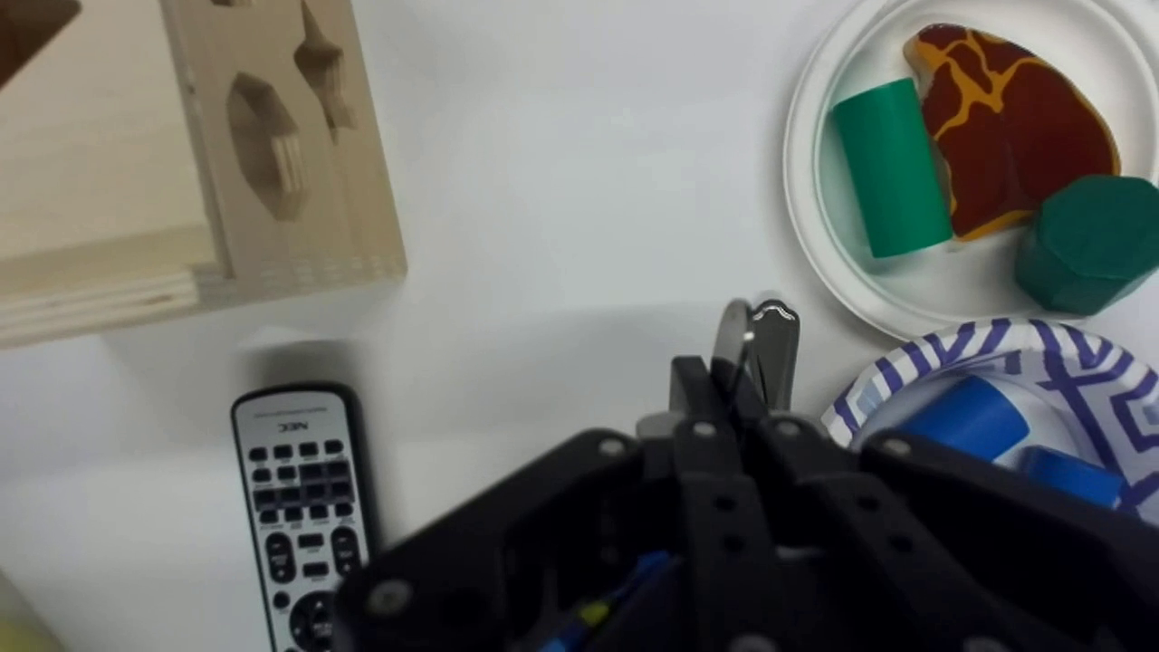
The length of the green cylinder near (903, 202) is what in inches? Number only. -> 2.4
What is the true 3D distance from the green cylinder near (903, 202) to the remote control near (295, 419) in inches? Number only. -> 9.6
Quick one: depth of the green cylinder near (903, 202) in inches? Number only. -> 9.5
